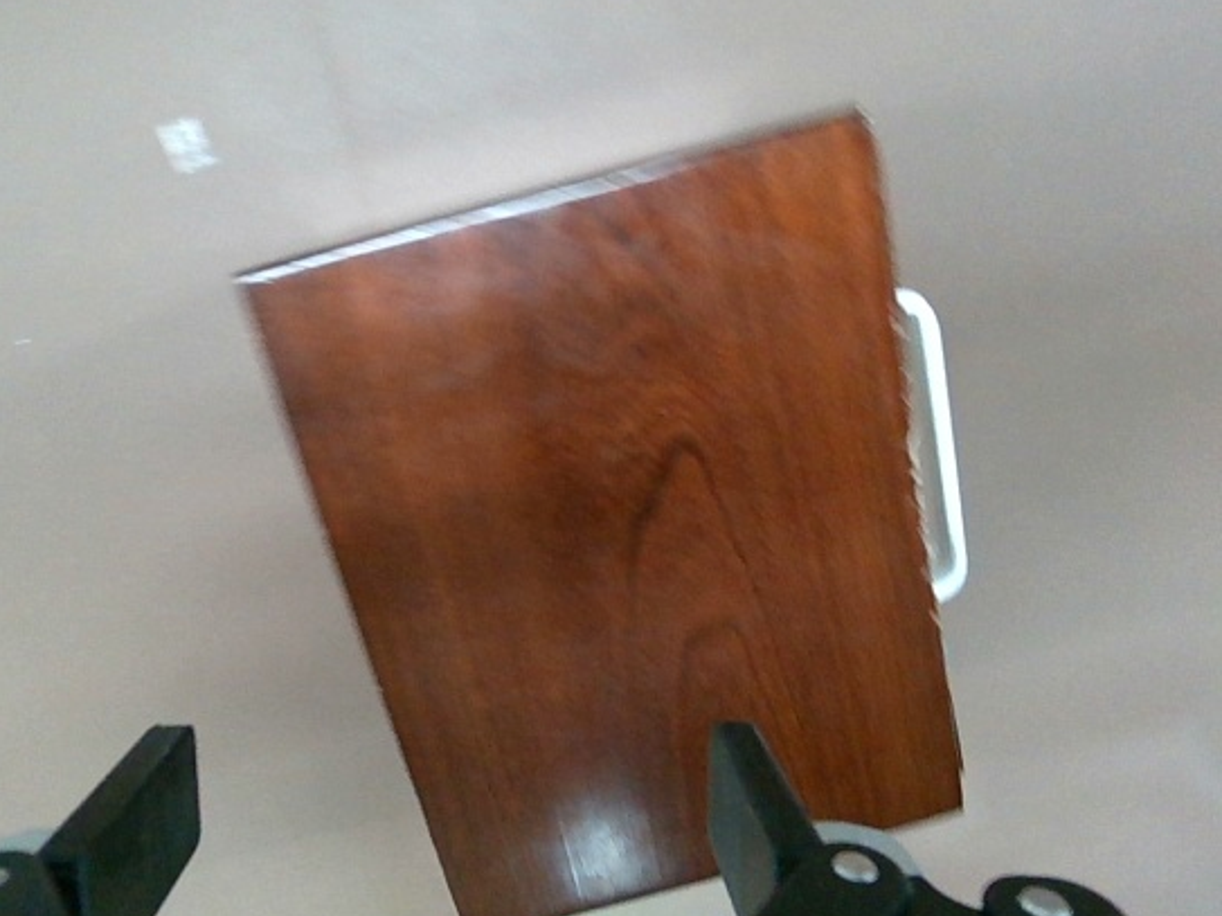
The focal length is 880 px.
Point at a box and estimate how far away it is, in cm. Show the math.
Pixel: (615, 516)
Edges: (357, 616), (907, 459)
Size in the image = sqrt((907 - 357)^2 + (616 - 459)^2) = 572 px
Actual size: about 24.9 cm
Distance = focal length * actual size / size in the image = 880 * 24.9 / 572 = 38.3 cm
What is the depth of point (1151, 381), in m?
0.60
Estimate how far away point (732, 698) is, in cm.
40.3
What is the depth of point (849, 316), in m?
0.36
